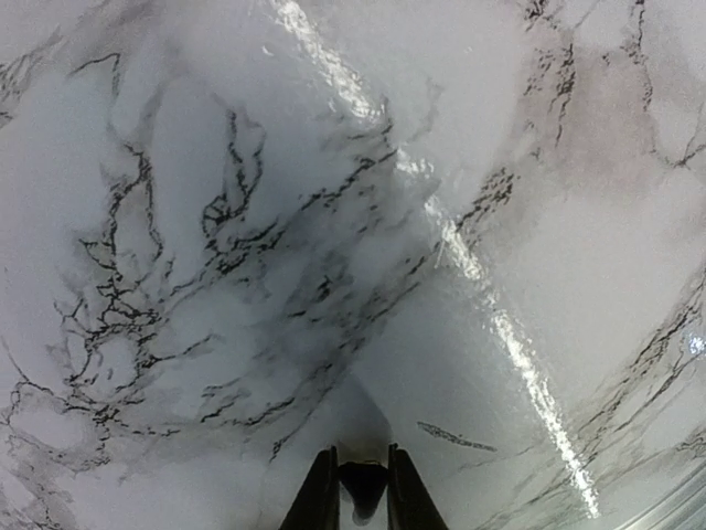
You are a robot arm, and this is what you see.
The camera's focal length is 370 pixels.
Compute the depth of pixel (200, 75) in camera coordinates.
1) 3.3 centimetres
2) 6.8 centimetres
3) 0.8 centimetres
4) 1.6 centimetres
2
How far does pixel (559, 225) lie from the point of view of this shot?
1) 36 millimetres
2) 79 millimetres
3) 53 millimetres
2
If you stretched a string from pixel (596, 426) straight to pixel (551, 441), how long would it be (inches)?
0.7 inches
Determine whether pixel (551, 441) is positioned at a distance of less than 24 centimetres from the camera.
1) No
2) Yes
2
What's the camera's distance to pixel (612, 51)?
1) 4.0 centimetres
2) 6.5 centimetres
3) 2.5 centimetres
2
